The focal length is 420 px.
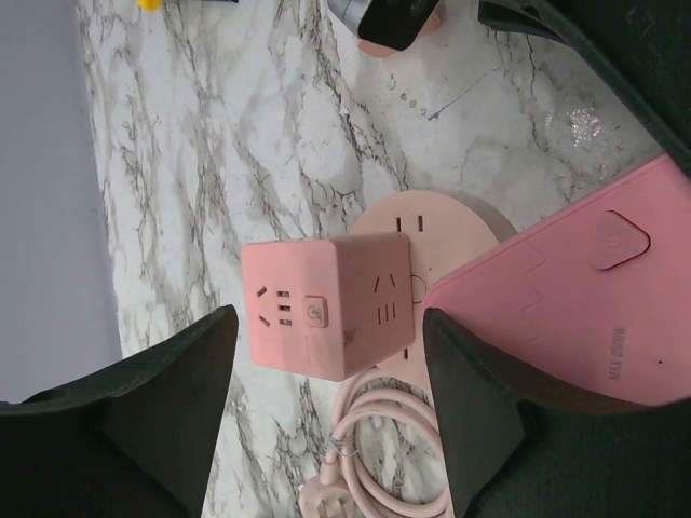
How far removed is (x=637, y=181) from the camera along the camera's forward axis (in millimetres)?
110

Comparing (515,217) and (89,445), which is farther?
(515,217)

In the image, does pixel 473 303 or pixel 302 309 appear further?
pixel 302 309

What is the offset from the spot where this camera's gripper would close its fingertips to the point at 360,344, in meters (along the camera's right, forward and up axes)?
(0.011, 0.029, -0.015)

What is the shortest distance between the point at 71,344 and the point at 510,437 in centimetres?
55.9

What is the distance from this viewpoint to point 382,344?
0.19m

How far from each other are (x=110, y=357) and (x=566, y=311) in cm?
55.4

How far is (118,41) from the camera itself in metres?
0.46

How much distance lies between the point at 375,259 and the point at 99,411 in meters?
0.13

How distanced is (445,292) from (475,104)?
11.7cm

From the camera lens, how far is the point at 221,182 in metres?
0.36

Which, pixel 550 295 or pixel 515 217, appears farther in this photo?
pixel 515 217

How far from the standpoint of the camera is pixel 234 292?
360 millimetres

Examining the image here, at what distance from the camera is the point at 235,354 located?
14.42 inches

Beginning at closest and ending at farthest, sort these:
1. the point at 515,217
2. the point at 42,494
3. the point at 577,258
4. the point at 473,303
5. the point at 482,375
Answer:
the point at 42,494 < the point at 482,375 < the point at 577,258 < the point at 473,303 < the point at 515,217

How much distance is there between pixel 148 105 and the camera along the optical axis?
426 millimetres

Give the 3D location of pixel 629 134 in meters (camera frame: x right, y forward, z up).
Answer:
(0.118, 0.175, 0.054)

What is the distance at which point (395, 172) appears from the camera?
249 millimetres

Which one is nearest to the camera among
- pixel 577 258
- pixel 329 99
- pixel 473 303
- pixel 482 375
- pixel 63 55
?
pixel 482 375

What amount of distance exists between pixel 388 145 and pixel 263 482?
294 mm

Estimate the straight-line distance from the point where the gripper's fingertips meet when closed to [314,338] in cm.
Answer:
3.2

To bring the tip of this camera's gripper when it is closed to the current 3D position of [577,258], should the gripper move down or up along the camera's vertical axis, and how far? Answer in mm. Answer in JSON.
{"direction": "up", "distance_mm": 20}

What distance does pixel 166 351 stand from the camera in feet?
0.34

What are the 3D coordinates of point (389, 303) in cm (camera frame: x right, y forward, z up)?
(1.9, 19.7, -1.8)

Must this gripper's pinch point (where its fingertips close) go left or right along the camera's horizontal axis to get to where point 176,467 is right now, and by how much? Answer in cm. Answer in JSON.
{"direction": "left", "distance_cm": 3.3}

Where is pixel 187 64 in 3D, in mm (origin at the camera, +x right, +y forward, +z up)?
(-145, 375, 179)

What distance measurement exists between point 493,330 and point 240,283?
10.01 inches
